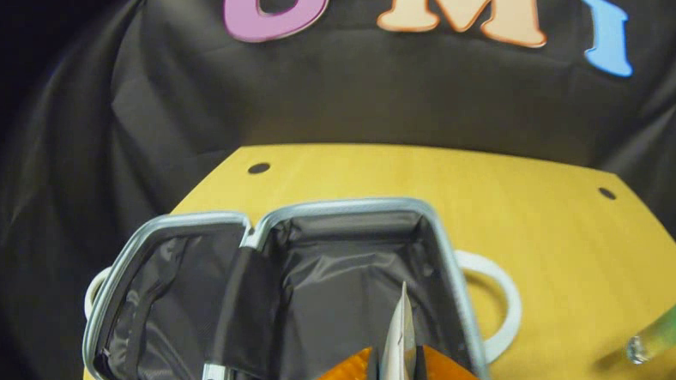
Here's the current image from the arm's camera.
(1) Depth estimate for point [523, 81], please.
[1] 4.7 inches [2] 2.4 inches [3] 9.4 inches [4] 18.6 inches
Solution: [4]
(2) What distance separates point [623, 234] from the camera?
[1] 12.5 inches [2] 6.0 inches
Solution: [1]
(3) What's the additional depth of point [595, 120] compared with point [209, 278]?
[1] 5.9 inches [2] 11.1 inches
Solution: [1]
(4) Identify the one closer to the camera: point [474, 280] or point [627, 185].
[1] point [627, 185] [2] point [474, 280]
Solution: [2]
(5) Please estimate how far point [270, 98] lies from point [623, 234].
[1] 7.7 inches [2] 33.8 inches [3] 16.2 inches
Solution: [2]
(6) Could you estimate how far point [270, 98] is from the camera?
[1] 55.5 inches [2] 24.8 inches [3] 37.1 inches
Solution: [2]
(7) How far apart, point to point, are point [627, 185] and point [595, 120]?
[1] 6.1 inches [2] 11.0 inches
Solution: [2]
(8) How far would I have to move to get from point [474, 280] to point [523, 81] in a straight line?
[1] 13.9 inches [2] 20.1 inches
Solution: [2]
